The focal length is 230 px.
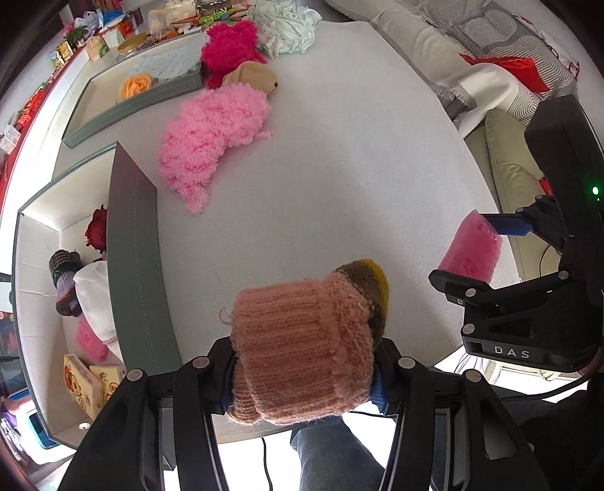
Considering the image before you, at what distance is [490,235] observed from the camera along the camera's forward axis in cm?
17.0

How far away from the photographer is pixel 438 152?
313 mm

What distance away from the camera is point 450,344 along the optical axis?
0.824 ft

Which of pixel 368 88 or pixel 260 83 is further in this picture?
pixel 368 88

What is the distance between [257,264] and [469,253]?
0.684 feet

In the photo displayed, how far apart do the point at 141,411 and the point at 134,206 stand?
191 millimetres

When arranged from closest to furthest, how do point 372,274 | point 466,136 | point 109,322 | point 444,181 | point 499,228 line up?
point 372,274 < point 109,322 < point 499,228 < point 444,181 < point 466,136

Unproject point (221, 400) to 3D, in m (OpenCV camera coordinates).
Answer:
(-0.028, 0.048, 0.065)

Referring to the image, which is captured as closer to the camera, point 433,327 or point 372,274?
point 372,274

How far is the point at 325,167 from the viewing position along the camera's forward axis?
0.894ft

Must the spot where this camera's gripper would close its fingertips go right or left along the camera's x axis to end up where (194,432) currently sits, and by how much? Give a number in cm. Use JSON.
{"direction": "left", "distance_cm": 2.9}

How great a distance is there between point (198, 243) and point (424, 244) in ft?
0.892

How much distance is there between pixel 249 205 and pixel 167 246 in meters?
0.104

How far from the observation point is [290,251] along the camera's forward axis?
0.245m

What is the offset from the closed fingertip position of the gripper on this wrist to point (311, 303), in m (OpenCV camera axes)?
(0.003, -0.018, -0.047)

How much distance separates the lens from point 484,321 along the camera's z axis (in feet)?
0.370

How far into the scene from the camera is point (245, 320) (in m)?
0.080

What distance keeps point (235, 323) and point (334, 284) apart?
1.59 inches

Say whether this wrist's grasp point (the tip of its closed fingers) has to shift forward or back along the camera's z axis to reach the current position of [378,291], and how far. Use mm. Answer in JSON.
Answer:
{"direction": "back", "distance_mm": 37}

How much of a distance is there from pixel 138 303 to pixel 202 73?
34.3 centimetres

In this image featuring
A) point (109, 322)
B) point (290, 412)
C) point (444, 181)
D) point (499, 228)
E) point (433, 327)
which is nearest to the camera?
point (290, 412)

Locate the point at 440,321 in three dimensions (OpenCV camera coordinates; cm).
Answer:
(17.5, 8.2, 25.5)

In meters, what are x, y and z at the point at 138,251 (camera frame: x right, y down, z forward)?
(-0.147, -0.006, 0.169)

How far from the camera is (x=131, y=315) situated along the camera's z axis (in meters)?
0.135

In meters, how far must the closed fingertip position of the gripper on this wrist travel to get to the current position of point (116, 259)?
0.143

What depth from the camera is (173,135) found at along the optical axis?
201mm

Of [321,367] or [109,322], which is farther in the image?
[109,322]
